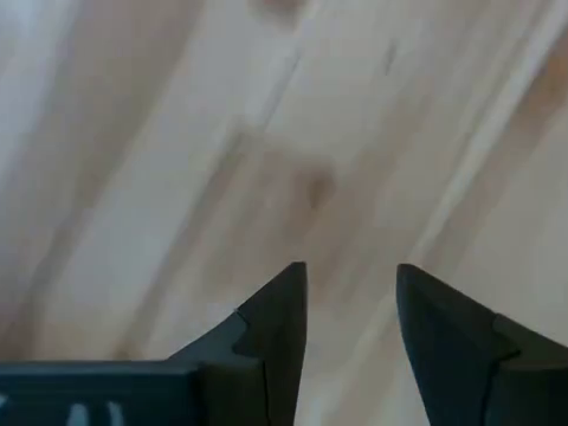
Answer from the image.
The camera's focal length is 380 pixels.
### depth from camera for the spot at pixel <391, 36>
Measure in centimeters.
Maybe 13.5 cm.

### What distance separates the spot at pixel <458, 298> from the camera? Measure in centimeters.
7.8 cm from the camera.

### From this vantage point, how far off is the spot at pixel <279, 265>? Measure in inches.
Its depth is about 5.7 in.

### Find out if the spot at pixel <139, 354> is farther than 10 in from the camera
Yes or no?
No

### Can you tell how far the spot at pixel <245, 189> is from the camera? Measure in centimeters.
14.4 cm.

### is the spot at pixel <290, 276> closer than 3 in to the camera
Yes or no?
No

